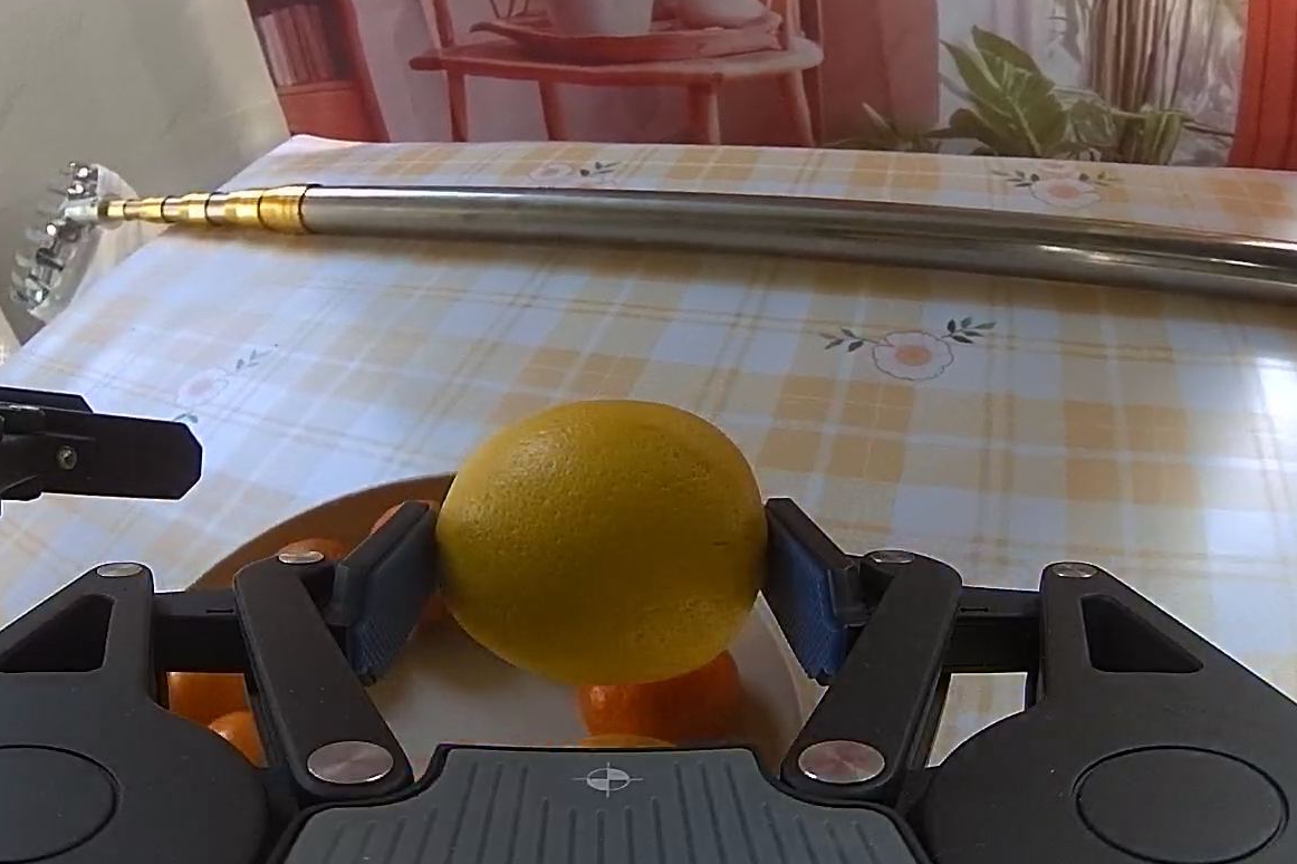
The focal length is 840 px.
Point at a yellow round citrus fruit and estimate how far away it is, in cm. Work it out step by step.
Pixel: (599, 543)
Endpoints: (437, 551), (765, 537)
Size in the image = sqrt((765 - 437)**2 + (551 - 537)**2) = 328 px
Physical size ~ 5.0 cm
Distance from the camera = focal length * physical size / size in the image = 840 * 5.0 / 328 = 12.8 cm
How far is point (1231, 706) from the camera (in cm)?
5.2
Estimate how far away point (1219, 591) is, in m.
0.186
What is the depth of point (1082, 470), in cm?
23.9
